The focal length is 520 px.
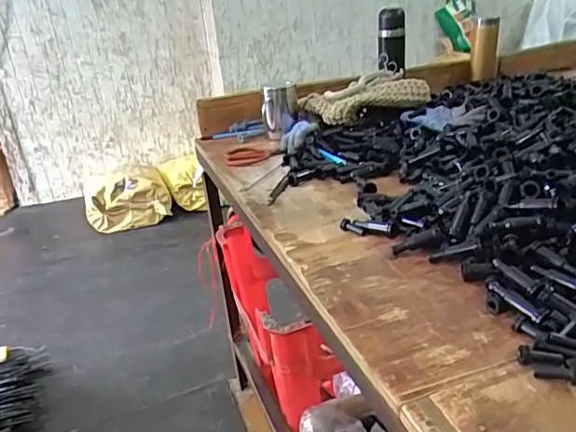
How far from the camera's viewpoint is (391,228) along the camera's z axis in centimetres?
72.1

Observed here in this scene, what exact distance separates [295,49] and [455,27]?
799mm

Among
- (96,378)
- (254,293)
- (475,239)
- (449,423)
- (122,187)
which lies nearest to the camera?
(449,423)

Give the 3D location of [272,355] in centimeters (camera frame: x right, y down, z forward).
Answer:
(-3.0, 27.0, 101.2)

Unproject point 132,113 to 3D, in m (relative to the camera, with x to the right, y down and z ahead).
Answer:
(-0.807, -0.535, 2.719)

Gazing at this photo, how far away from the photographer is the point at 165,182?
2.409 m

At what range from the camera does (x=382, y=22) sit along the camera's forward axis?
3.858ft

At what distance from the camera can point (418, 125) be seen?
1017 millimetres

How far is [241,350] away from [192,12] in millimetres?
1875

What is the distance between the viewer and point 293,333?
3.109 ft

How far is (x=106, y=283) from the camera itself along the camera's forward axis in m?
2.090

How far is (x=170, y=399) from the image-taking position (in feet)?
4.725

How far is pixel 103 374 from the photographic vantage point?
1653 mm

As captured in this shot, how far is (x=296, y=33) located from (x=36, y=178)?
1497 mm

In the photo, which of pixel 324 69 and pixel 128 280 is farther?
pixel 324 69

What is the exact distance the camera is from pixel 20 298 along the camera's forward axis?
2.011 metres

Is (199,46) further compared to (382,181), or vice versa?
(199,46)

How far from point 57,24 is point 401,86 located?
2.100 m

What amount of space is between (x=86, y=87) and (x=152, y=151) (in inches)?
17.58

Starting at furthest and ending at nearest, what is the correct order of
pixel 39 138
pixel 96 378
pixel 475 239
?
pixel 39 138
pixel 96 378
pixel 475 239

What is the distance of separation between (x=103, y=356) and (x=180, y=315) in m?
0.271

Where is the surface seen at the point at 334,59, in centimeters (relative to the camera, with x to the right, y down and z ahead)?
(24.2, -82.3, 274.1)

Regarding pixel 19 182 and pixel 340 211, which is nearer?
pixel 340 211
